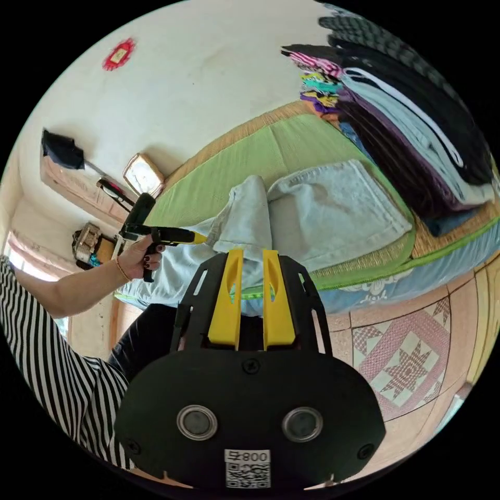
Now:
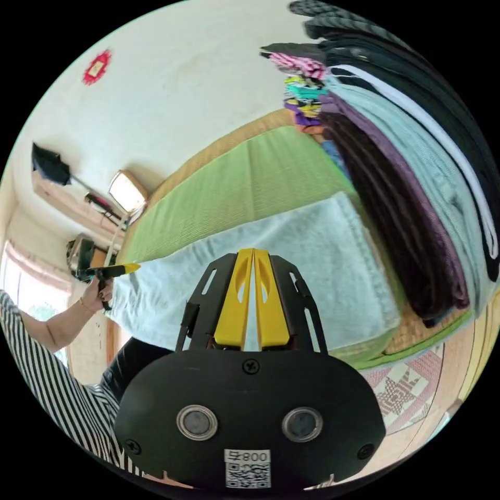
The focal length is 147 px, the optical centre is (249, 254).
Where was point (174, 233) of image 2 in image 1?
[204, 200]
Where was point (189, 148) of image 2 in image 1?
[209, 133]
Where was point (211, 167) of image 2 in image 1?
[236, 147]
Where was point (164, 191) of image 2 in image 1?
[183, 173]
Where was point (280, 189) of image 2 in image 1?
[307, 157]
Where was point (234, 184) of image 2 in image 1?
[264, 156]
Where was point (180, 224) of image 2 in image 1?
[210, 192]
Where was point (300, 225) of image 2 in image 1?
[330, 177]
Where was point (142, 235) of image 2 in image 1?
[162, 211]
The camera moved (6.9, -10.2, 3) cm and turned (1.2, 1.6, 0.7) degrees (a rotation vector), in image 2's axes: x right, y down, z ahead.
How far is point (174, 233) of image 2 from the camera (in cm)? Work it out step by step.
In image 1: (204, 200)
Lens distortion: too large to triangulate
Estimated depth ≈ 42.3 cm
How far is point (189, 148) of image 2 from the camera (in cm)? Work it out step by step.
In image 1: (209, 133)
Lens distortion: too large to triangulate
Estimated depth ≈ 65.2 cm
